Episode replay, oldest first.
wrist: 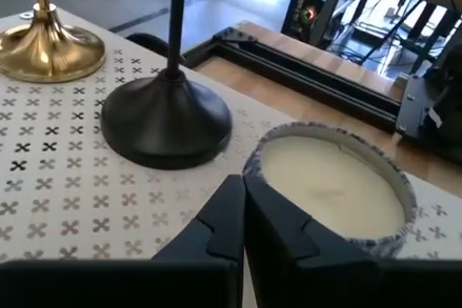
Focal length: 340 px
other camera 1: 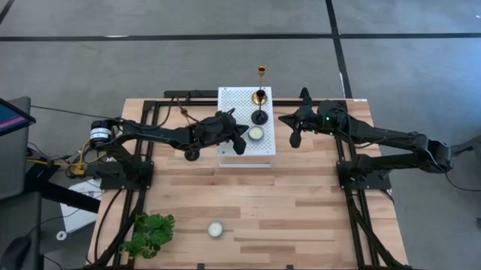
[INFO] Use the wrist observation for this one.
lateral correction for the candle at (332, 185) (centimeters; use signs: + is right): 4
